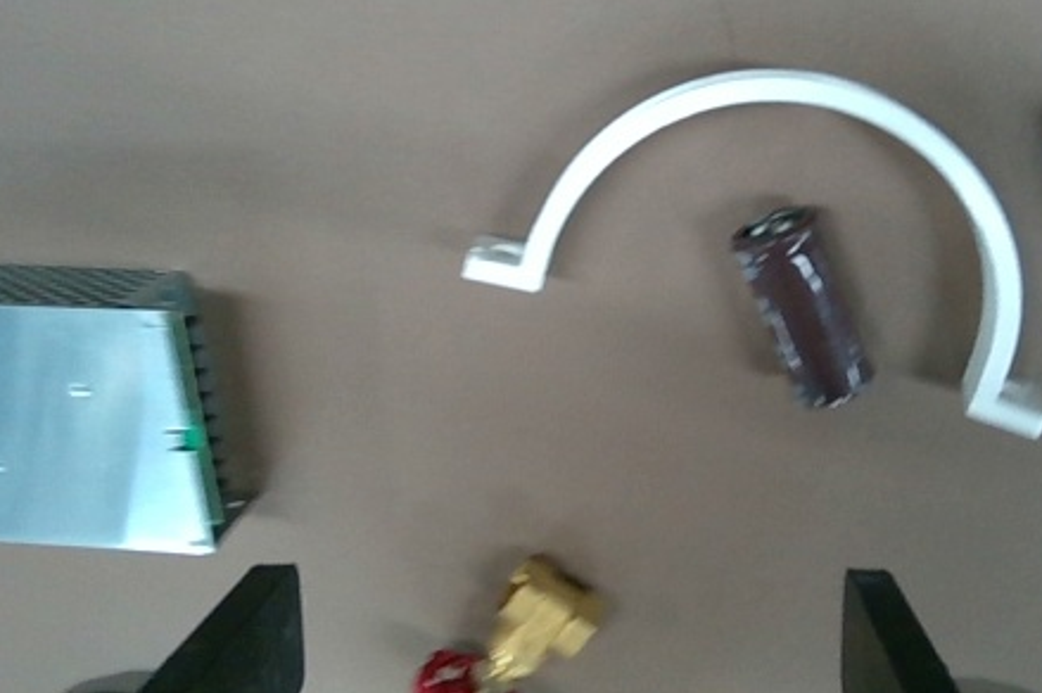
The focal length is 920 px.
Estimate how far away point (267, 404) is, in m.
0.356
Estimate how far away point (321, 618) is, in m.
0.390
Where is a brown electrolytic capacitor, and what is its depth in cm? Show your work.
Pixel: (782, 259)
Edge pixels: (768, 215), (838, 404)
Size in pixels = sqrt((838 - 768)^2 + (404 - 215)^2) = 202 px
Physical size: about 6.7 cm
Depth = focal length * physical size / size in pixels = 920 * 6.7 / 202 = 30.5 cm
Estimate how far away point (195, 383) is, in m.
0.328
